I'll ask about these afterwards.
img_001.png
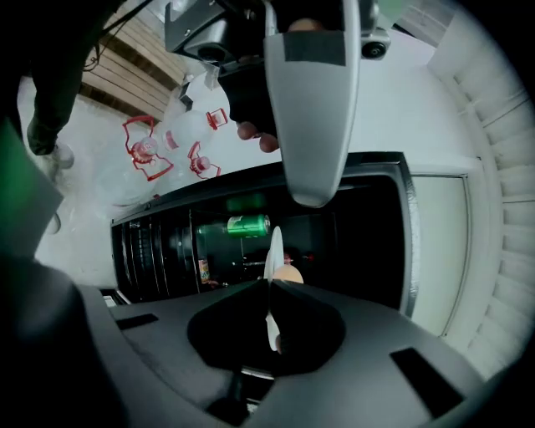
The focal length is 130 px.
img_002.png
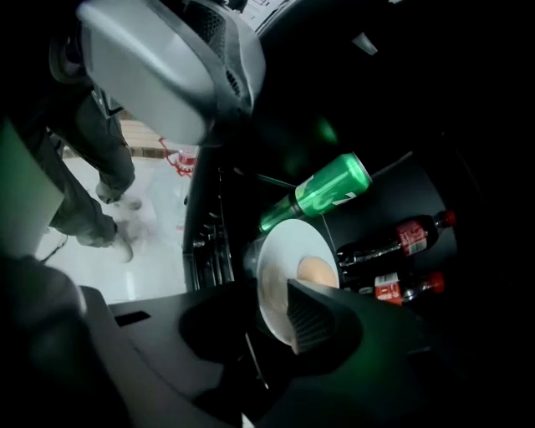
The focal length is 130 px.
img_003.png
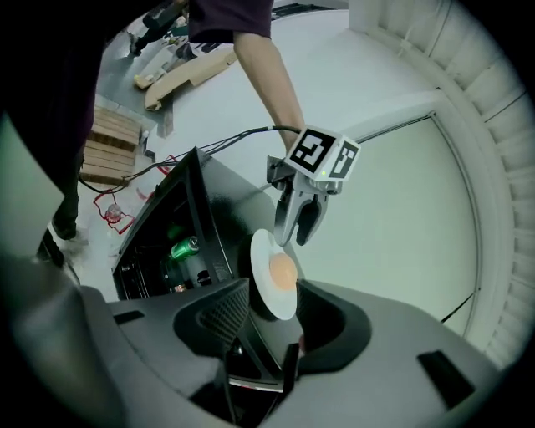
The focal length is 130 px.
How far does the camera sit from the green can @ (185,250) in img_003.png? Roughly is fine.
Close to 36 cm.
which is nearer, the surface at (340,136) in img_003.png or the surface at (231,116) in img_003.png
The surface at (340,136) in img_003.png is closer to the camera.
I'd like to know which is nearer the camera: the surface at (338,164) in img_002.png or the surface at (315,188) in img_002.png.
The surface at (338,164) in img_002.png is closer to the camera.
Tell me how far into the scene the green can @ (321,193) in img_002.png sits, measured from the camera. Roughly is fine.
The green can @ (321,193) in img_002.png sits about 18 cm away.
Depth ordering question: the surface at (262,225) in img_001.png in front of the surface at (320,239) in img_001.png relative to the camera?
yes
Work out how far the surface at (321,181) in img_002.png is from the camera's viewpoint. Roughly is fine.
The depth is 17 cm.
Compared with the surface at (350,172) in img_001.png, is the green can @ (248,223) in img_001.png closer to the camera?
no
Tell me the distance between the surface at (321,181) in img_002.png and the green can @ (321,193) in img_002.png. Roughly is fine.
About 2 cm apart.
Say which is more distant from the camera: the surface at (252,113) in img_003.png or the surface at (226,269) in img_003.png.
The surface at (252,113) in img_003.png is deeper.
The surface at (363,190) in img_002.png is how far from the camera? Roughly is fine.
Roughly 15 cm from the viewpoint.
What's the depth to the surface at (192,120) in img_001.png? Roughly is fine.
Depth: 70 cm.
